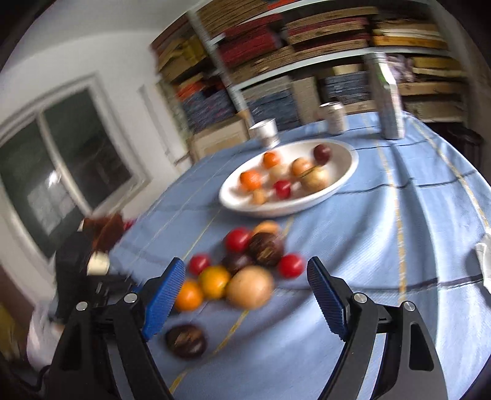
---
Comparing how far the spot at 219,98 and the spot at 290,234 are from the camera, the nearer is the spot at 290,234.
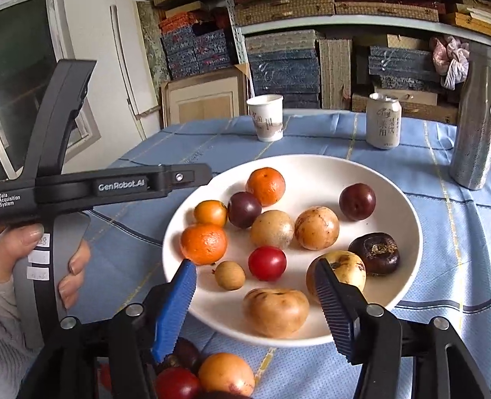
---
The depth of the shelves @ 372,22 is 78.4 centimeters.
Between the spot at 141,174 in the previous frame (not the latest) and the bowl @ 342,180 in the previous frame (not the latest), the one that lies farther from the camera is the spot at 141,174 in the previous frame (not the latest).
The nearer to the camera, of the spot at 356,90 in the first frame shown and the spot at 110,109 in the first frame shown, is the spot at 356,90 in the first frame shown.
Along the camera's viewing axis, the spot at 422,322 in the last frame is 13.7 centimeters out.
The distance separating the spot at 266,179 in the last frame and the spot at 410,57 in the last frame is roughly 115.3 centimeters.
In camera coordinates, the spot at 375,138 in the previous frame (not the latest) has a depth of 35.2 centimeters.
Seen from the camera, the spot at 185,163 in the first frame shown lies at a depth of 170.2 centimeters.
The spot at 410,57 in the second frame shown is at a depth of 80.8 centimeters.
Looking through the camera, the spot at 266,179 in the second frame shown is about 26.9 centimeters away.
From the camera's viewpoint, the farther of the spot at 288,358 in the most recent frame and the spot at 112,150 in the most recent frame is the spot at 112,150 in the most recent frame.
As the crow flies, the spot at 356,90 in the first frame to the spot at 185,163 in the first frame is 157.8 centimeters.
